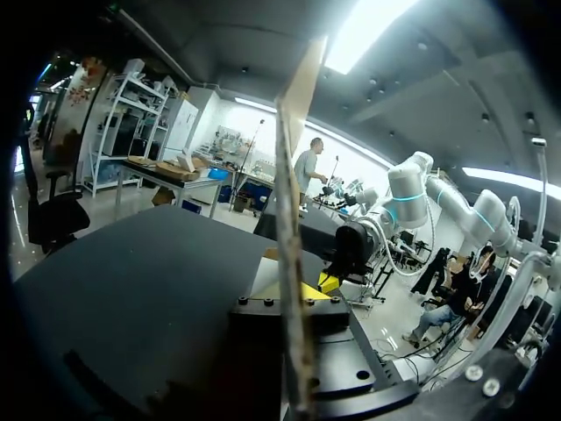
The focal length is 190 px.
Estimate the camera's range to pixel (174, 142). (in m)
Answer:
approx. 3.006 metres
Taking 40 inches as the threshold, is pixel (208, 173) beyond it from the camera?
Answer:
yes
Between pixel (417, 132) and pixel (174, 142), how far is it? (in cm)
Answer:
approx. 531.5 centimetres
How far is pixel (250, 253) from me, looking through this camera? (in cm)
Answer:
approx. 55.5 centimetres
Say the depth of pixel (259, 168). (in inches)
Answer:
approx. 176.0 inches
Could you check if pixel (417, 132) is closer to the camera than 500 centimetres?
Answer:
yes
